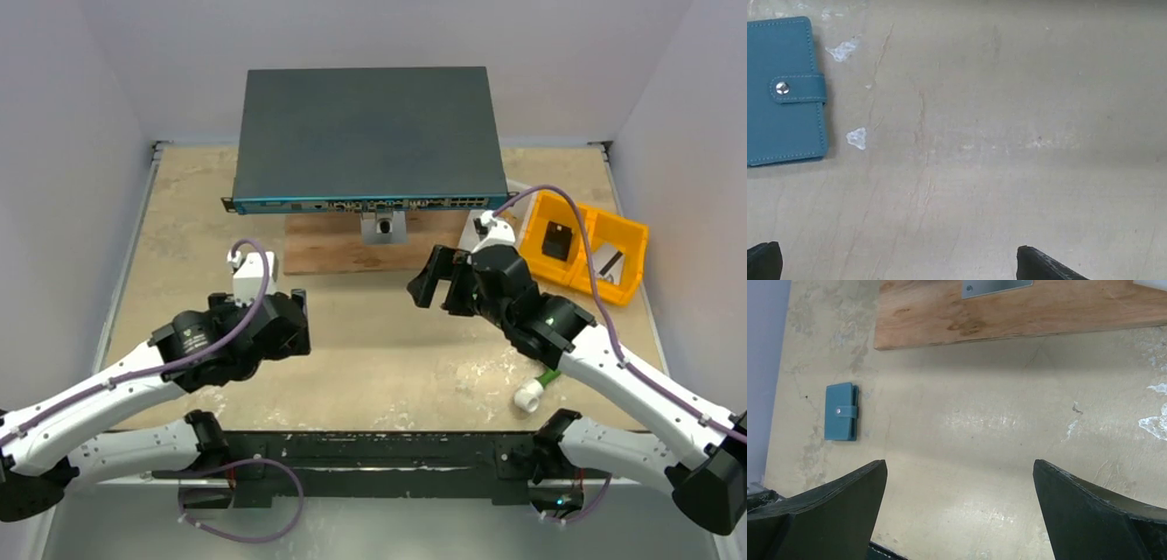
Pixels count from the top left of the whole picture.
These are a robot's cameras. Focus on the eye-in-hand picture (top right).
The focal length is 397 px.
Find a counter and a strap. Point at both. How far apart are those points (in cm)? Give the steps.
Counter: pixel (1037, 131), depth ≈ 32.5 cm
Strap: pixel (800, 88), depth ≈ 28.9 cm
Gap in the image plane ≈ 18.6 cm
Depth gap = 32.5 − 28.9 = 3.6 cm
Total distance = √(gap in the image plane² + depth gap²) = √(18.6² + 3.6²) = 18.9 cm
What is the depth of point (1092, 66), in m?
0.33
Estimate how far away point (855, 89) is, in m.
0.31
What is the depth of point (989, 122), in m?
0.32
